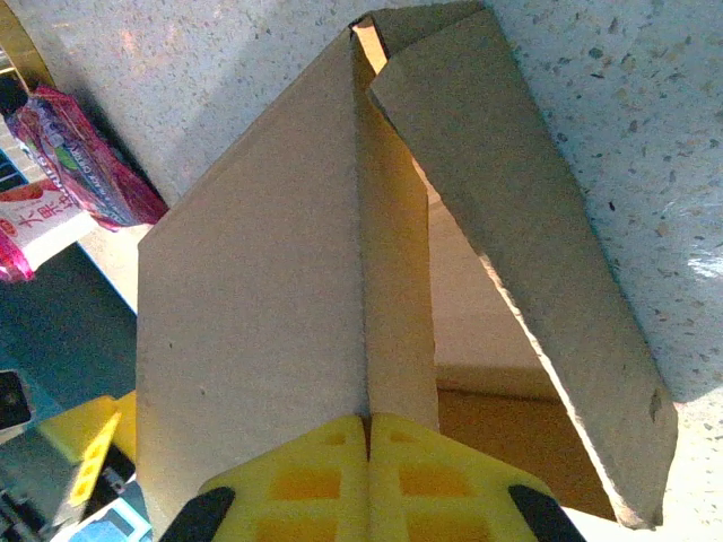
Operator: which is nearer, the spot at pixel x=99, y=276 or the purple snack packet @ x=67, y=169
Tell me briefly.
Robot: The purple snack packet @ x=67, y=169, it seems.
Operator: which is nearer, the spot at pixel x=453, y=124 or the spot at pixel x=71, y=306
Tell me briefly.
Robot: The spot at pixel x=453, y=124, it seems.
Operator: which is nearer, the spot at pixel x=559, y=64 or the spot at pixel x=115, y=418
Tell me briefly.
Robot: The spot at pixel x=559, y=64, it seems.
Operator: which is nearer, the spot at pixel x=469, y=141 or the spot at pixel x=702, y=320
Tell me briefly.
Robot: The spot at pixel x=469, y=141, it seems.
